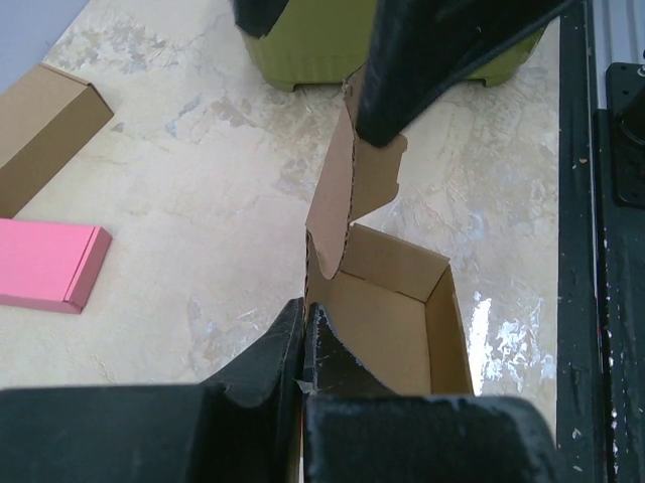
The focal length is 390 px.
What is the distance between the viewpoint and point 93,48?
22.17 inches

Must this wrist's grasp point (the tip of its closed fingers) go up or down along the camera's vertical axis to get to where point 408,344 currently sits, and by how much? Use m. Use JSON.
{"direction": "down", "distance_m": 0.061}

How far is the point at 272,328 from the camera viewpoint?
0.371 feet

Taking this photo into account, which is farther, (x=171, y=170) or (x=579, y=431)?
(x=171, y=170)

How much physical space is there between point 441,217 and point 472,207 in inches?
1.35

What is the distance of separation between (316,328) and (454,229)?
31.4cm

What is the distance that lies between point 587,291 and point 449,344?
157 millimetres

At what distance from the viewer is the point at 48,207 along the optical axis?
44.3 centimetres

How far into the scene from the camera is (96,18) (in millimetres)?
594

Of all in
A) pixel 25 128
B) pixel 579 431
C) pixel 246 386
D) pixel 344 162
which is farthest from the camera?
pixel 25 128

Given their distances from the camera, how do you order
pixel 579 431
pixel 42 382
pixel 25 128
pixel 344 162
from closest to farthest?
pixel 344 162
pixel 579 431
pixel 42 382
pixel 25 128

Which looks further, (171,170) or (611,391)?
(171,170)

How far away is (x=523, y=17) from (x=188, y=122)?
1.495ft

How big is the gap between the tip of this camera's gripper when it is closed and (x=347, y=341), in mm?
188

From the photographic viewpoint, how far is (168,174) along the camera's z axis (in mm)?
452

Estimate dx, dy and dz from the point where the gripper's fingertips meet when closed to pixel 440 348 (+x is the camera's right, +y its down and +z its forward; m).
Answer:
(0.099, 0.060, 0.170)

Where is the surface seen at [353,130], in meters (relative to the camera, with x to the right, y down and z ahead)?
(0.007, -0.033, 0.114)

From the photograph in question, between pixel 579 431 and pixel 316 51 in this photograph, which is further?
pixel 316 51

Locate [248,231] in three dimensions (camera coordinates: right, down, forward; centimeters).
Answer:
(-8.4, -1.3, 41.1)

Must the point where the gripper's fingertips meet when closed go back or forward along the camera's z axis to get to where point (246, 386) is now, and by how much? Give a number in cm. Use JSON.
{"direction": "back", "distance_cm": 7.6}

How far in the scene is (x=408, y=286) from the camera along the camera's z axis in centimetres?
35.2

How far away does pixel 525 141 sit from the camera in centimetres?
43.8

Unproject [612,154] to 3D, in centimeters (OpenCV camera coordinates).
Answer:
(30.3, -9.7, 41.5)

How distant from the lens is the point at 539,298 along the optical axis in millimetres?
360

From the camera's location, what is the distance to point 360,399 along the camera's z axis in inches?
1.31

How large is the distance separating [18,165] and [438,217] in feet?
1.492

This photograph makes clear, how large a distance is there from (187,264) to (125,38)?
394 mm
